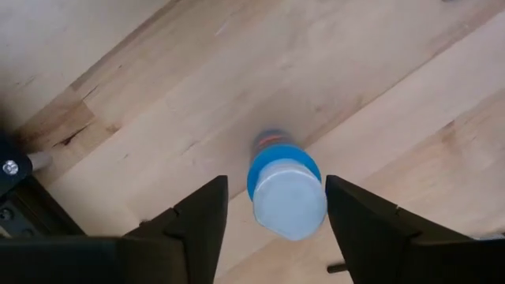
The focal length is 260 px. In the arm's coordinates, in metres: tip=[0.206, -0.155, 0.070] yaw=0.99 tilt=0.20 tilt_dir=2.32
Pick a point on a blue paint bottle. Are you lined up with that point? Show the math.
Blue paint bottle: at (288, 189)
Where the gripper would land: (278, 188)
Error right in the image: about 0.002 m
Error up in the image: about 0.002 m
Image right, in the arm's axes = (cos(yaw), sin(yaw)) = (cos(0.99), sin(0.99)) = (0.549, 0.836)
Image up, in the arm's axes = (-sin(yaw), cos(yaw)) = (-0.836, 0.549)
Move = error right * image right + error up * image up = 0.002 * (0.549, 0.836) + 0.002 * (-0.836, 0.549) = (-0.001, 0.003) m
Goal = tip + move = (0.206, -0.155) + (-0.001, 0.003) = (0.205, -0.152) m
Length of the move = sqrt((-0.001)^2 + 0.003^2) = 0.003 m
Lined up (within 0.02 m)? 0.003 < 0.02, so yes
